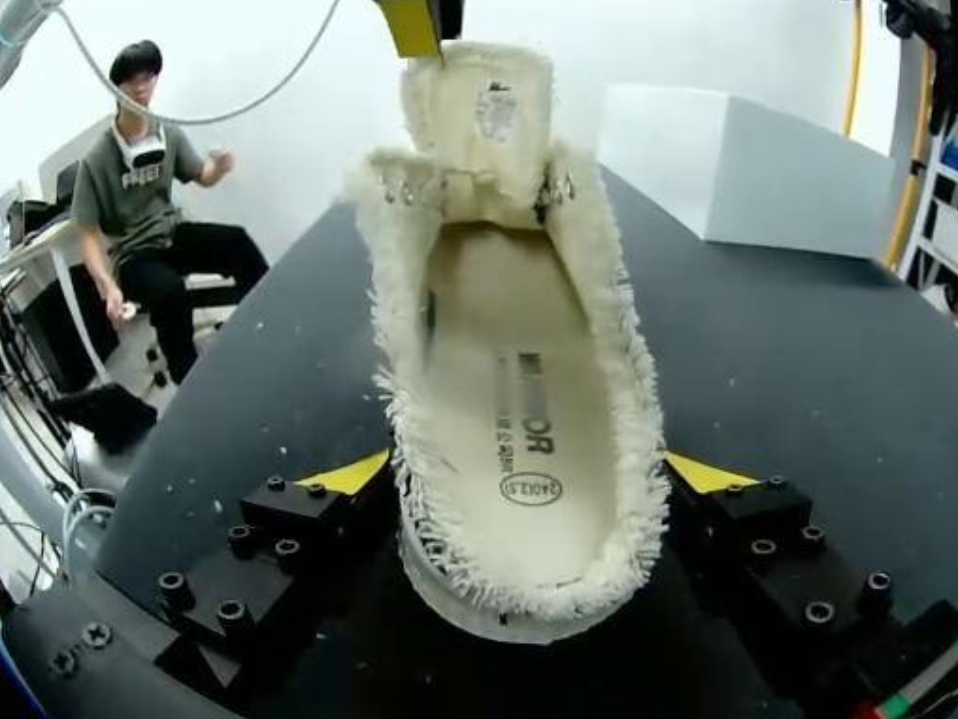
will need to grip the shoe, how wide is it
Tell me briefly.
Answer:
Roughly 7.2 centimeters.
